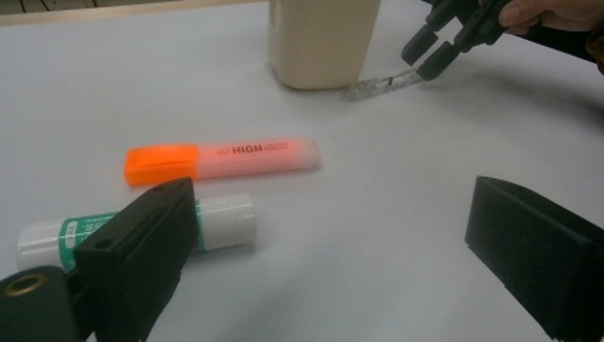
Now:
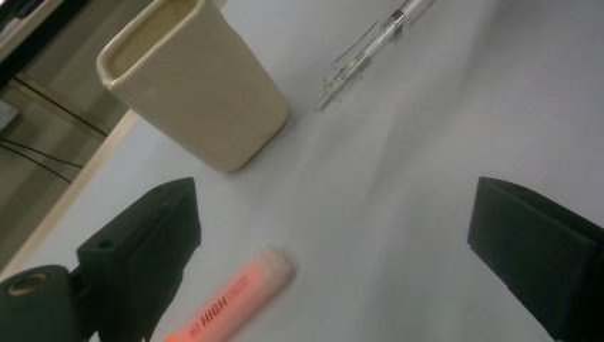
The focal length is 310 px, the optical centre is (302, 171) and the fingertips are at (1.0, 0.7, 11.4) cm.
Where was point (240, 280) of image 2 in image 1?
[280, 143]
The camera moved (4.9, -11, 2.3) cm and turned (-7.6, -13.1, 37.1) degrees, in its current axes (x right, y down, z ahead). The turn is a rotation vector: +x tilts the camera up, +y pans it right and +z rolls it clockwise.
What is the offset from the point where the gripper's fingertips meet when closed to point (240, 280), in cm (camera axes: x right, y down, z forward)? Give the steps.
In image 1: (280, 143)
Lens distortion: small
Without the rotation = (280, 143) rotated by (7.6, 13.1, -37.1) degrees = (321, 100)
Parallax in y = 100 − 280 = -180 px
Pixels from centre = 100 − 171 = -71 px
Depth = (focal length × move down − pixels from centre × move ahead) ÷ parallax = (310 × (-11) − (-71) × 2.3) ÷ (-180) = (-3410 − (-163.3)) ÷ (-180) = -3246.7 ÷ (-180) = 18.0 cm
Right of the camera = (x − centre x) × depth ÷ focal length = (240 − 302) × 18.0 ÷ 310 = -3.6 cm
Down from the camera = (y − centre y) × depth ÷ focal length = (280 − 171) × 18.0 ÷ 310 = 6.3 cm
Offset = (right, down, depth) − fingertips = (-3.6, 6.3, 18.0) − (1.0, 0.7, 11.4) = (-4.6, 5.6, 6.6) cm
Would the fingertips close on that exact spot? no
